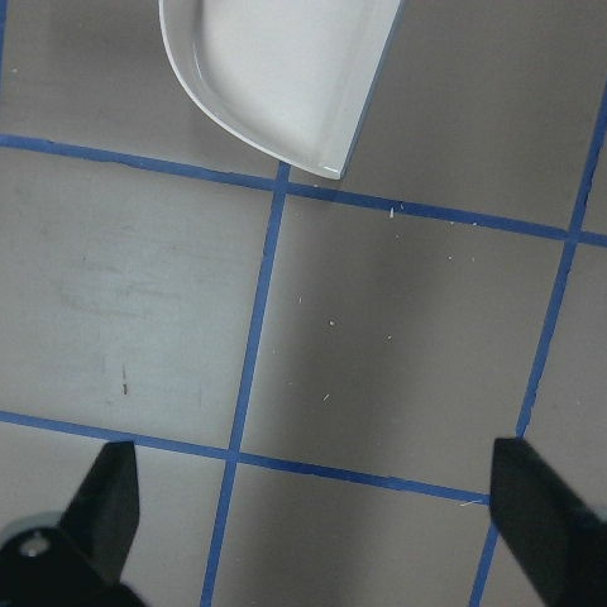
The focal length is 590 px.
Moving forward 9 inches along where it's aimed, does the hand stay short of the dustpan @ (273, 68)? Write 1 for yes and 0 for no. 1
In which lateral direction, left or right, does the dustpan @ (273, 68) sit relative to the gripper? left
